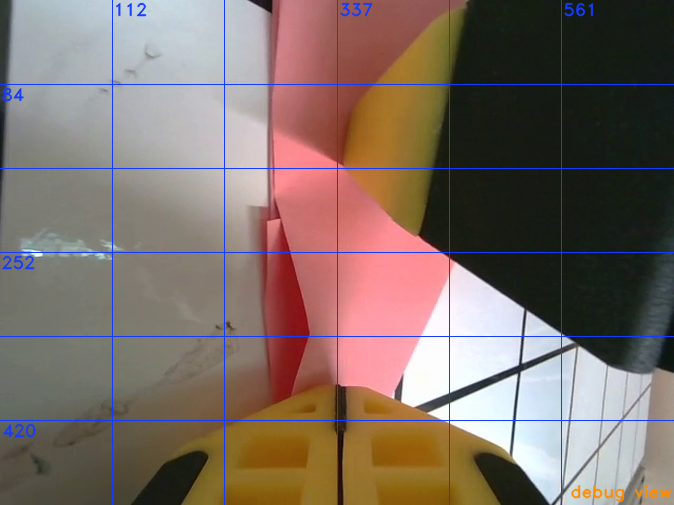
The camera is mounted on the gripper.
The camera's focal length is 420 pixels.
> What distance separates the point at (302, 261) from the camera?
It's about 3.7 inches away.
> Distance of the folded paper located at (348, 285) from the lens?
About 4.2 inches from the camera.
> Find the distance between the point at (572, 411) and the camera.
Around 10.8 inches.
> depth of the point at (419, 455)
It's about 2.9 inches away.
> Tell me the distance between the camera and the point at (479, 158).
2.4 inches.
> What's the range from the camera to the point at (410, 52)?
That's 2.8 inches.
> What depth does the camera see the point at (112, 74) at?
2.5 inches or so.
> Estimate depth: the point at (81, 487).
Roughly 2.6 inches from the viewpoint.
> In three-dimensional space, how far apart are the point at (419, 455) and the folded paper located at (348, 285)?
Straight line: 1.8 inches.
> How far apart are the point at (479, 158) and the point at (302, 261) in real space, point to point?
I get 1.9 inches.
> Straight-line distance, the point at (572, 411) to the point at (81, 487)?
~11.7 inches
